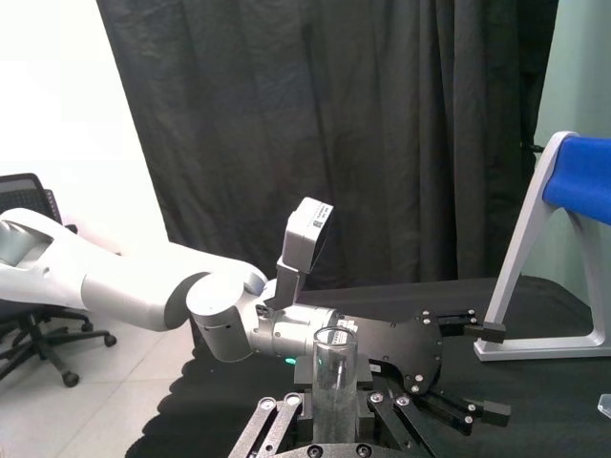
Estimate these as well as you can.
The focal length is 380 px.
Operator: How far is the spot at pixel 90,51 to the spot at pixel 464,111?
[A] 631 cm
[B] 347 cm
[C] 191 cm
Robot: C
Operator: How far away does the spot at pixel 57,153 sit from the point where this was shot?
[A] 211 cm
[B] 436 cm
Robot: A
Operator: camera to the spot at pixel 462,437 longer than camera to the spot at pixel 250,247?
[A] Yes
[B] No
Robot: B
